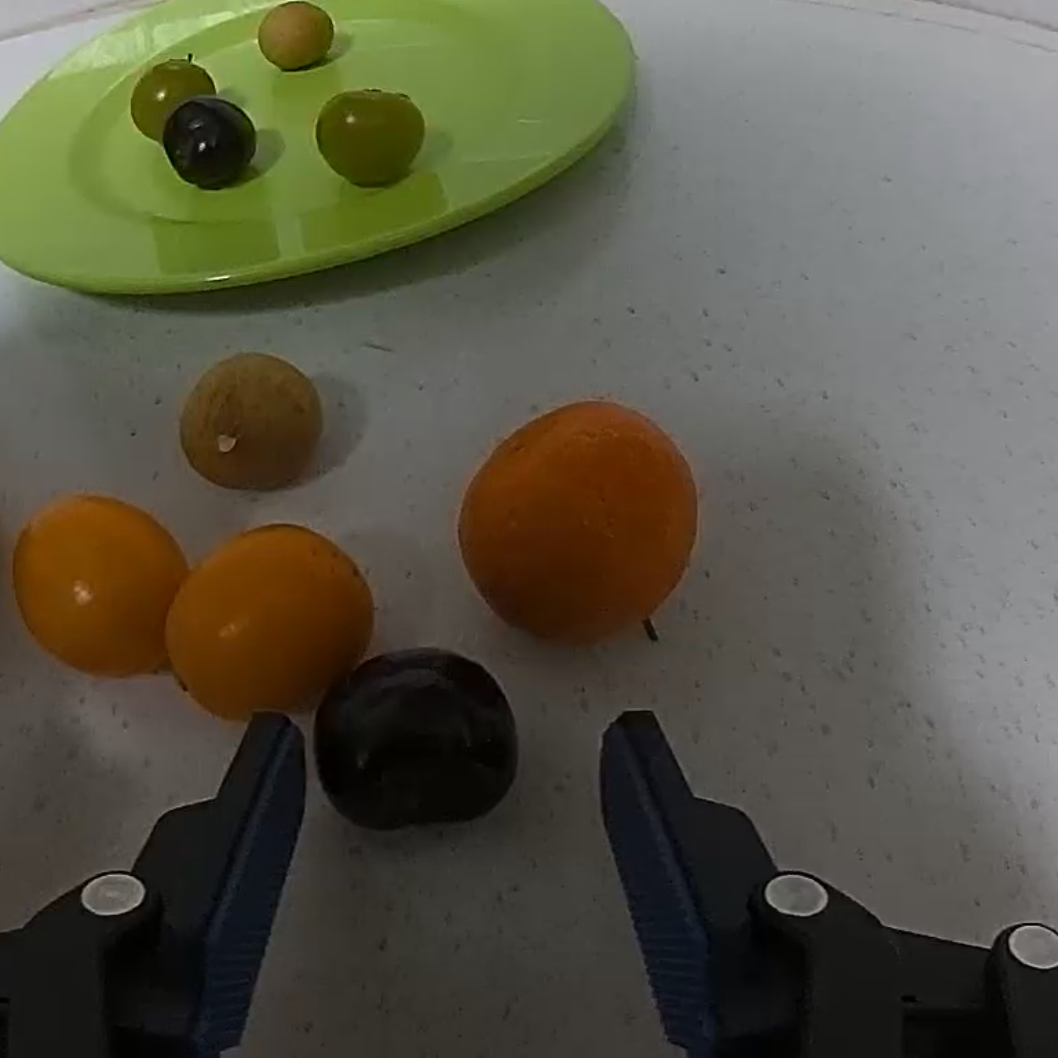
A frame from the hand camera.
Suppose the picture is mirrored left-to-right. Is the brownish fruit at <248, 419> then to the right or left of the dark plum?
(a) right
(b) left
a
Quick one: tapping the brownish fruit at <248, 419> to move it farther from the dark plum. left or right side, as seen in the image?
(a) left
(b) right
b
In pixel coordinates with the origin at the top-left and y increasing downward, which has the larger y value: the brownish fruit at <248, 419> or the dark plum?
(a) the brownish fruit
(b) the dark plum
b
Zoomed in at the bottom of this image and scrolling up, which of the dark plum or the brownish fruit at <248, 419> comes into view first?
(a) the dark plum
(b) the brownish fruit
a
